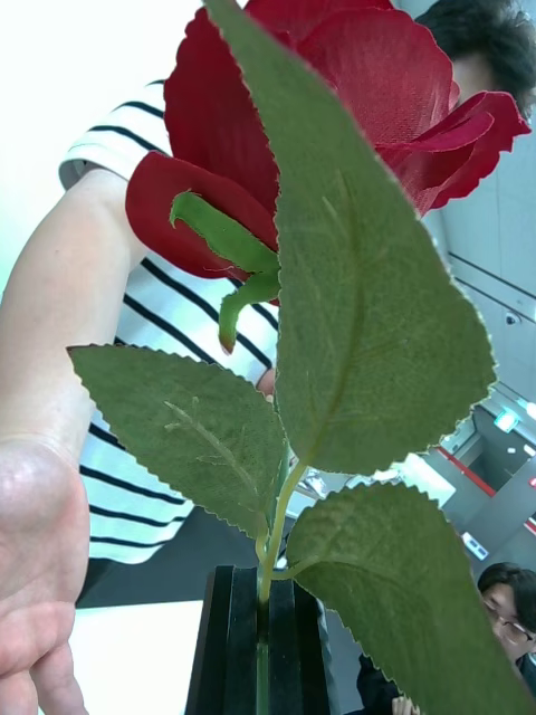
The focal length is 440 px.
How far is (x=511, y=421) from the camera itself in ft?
16.794

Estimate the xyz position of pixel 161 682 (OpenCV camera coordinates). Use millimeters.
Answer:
(-145, 454, 606)

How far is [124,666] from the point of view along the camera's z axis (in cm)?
58.0

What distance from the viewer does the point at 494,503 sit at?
479.6 cm

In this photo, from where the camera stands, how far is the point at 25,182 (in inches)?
57.57

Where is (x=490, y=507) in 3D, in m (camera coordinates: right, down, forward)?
(2.483, 1.654, 4.788)

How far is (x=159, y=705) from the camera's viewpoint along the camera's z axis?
1.879ft

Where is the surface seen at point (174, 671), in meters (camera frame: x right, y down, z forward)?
(-0.134, 0.466, 0.641)

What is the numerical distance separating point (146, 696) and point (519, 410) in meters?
5.537

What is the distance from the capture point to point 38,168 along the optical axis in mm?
1465

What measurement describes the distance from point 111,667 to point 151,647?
9.1 centimetres

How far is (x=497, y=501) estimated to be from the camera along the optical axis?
479.7cm

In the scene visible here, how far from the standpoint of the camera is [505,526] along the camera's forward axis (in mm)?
4712

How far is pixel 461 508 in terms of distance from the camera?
483.5cm
